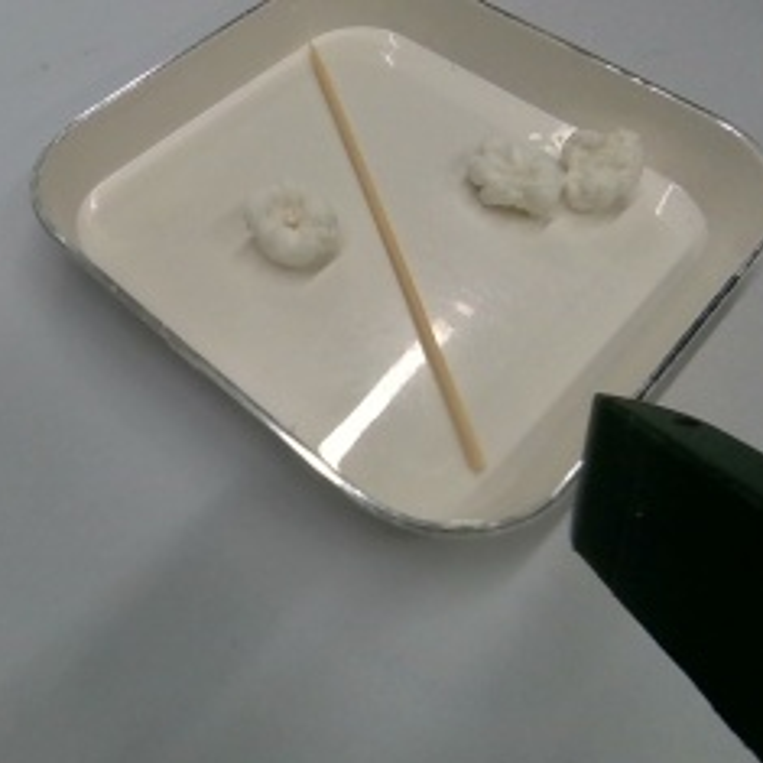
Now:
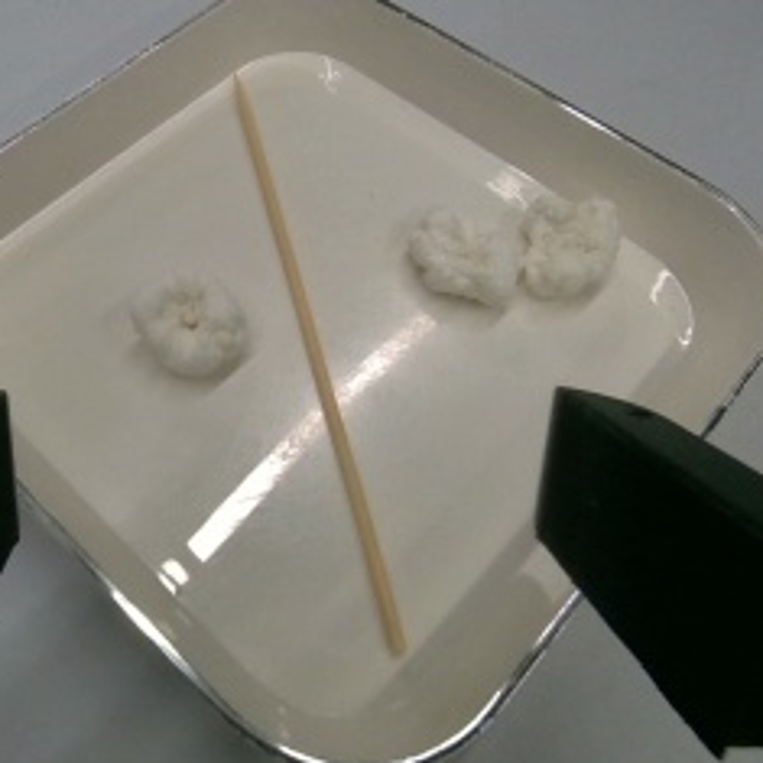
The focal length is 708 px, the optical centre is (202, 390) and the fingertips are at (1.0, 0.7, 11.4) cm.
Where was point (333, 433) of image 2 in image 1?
[414, 311]
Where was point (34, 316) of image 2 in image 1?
[155, 225]
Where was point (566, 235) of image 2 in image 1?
[599, 157]
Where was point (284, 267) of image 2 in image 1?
[363, 188]
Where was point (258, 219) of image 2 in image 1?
[338, 152]
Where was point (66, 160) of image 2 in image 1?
[175, 104]
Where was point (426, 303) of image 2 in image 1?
[484, 215]
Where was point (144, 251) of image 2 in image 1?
[244, 176]
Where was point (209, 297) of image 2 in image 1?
[308, 200]
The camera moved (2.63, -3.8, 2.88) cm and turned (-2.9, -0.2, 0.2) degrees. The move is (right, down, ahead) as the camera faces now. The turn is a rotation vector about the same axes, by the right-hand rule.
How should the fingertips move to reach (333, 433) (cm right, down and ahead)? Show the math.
Match in image 1: (414, 311)
Lens distortion: small
Corrected for the turn = (414, 311) rotated by (2.9, 0.2, -0.2) degrees = (418, 274)
Parallax in y = 274 - 433 = -159 px
Pixels from centre = 274 - 390 = -116 px
Depth = (focal length · move down - pixels from centre · move ahead) / parallax = (708 · (-3.8) - (-116) · 2.88) / (-159) = (-2690.4 - (-334.08)) / (-159) = -2356.32 / (-159) = 14.8 cm
Right of the camera = (x - centre x) · depth / focal length = (333 - 202) · 14.8 / 708 = 2.7 cm
Down from the camera = (y - centre y) · depth / focal length = (433 - 390) · 14.8 / 708 = 0.9 cm
From the fingertips = (right, down, depth) - fingertips = (2.7, 0.9, 14.8) - (1.0, 0.7, 11.4) = (1.7, 0.2, 3.4) cm
Between the fingers? no
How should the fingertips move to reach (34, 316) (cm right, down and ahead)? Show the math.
Match in image 1: (155, 225)
Lens distortion: small
Corrected for the turn = (155, 225) rotated by (2.9, 0.2, -0.2) degrees = (156, 187)
Parallax in y = 187 - 316 = -129 px
Pixels from centre = 187 - 390 = -203 px
Depth = (focal length · move down - pixels from centre · move ahead) / parallax = (708 · (-3.8) - (-203) · 2.88) / (-129) = (-2690.4 - (-584.64)) / (-129) = -2105.76 / (-129) = 16.3 cm
Right of the camera = (x - centre x) · depth / focal length = (34 - 202) · 16.3 / 708 = -3.9 cm
Down from the camera = (y - centre y) · depth / focal length = (316 - 390) · 16.3 / 708 = -1.7 cm
From the fingertips = (right, down, depth) - fingertips = (-3.9, -1.7, 16.3) - (1.0, 0.7, 11.4) = (-4.9, -2.4, 4.9) cm
Between the fingers? no
